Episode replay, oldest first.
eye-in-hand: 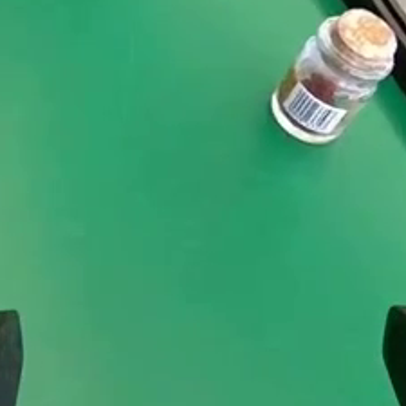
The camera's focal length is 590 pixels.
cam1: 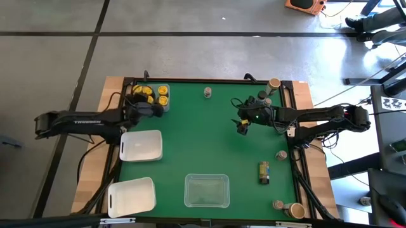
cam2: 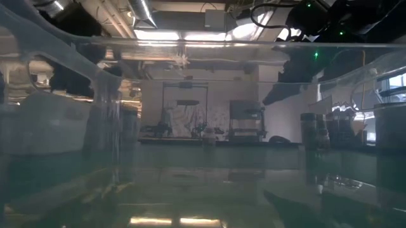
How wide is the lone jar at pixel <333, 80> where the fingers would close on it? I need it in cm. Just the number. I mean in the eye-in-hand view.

3.9

